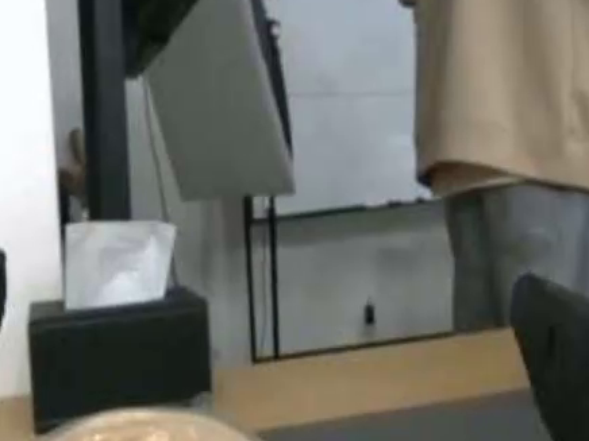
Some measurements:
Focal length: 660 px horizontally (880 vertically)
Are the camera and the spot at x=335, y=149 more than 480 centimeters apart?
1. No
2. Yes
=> 1. No
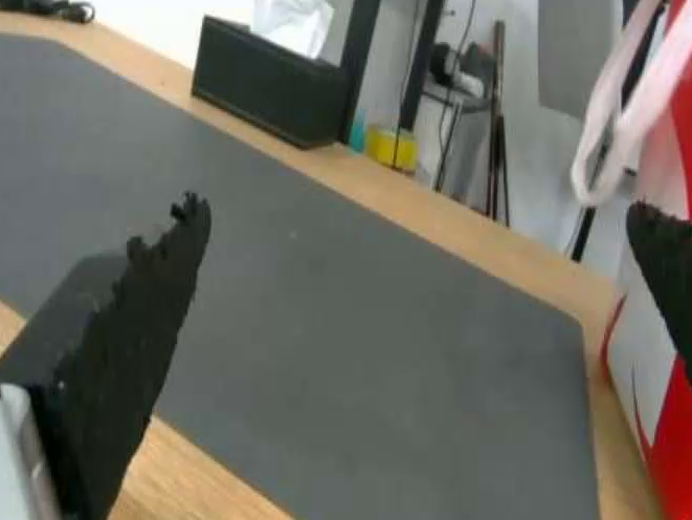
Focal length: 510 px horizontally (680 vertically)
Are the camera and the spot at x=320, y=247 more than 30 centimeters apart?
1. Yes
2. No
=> 1. Yes
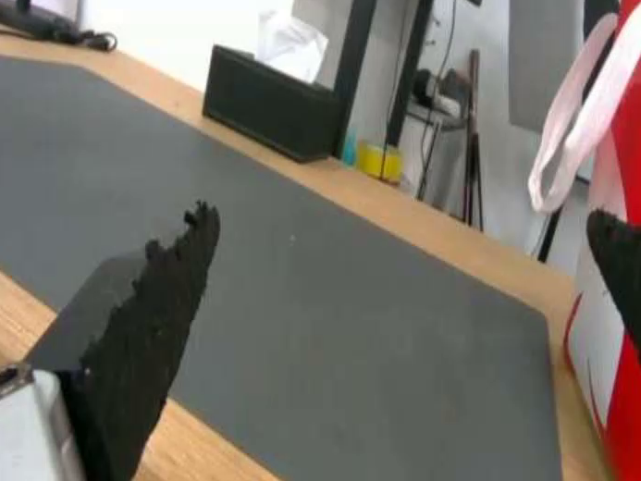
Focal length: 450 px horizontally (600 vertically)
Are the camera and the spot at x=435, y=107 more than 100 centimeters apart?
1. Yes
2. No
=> 1. Yes
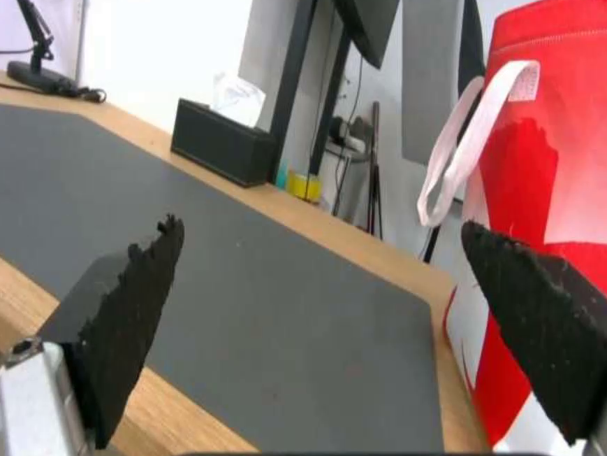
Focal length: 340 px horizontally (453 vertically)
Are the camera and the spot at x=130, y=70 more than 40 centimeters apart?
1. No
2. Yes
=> 2. Yes
